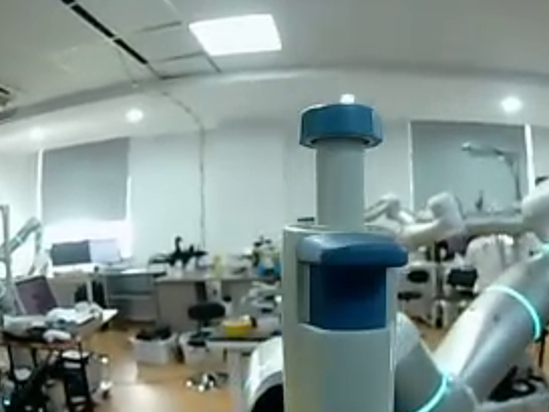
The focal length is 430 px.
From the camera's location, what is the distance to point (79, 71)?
133.77 inches

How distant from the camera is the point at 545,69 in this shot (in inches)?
127.60

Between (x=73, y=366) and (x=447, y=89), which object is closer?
(x=73, y=366)

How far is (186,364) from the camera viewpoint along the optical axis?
11.643ft

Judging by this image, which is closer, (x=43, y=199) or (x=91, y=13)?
(x=91, y=13)

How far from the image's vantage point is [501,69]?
345.5 centimetres

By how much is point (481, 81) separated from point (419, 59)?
2.129 feet

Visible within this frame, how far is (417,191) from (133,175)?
358.7 cm

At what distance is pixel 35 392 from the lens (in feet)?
3.121

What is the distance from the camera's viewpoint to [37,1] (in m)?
2.128

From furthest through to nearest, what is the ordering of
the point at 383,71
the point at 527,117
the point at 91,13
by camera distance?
the point at 527,117 > the point at 383,71 > the point at 91,13

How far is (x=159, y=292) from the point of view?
4.049 metres

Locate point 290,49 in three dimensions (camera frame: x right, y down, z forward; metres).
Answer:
(0.103, -1.313, 3.400)

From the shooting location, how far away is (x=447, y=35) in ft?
9.608

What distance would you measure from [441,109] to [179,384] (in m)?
3.992

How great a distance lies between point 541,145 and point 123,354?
5730mm

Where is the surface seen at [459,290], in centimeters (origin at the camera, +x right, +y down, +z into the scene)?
(162.3, 72.6, 345.5)

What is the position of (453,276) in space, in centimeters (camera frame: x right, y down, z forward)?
(156.9, 60.2, 348.7)

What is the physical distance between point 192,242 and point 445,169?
3.268m

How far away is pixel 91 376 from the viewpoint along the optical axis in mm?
2766

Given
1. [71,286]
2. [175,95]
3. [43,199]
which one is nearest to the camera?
[175,95]

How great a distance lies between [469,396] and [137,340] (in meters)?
3.646

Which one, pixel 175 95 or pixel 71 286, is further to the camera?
pixel 71 286
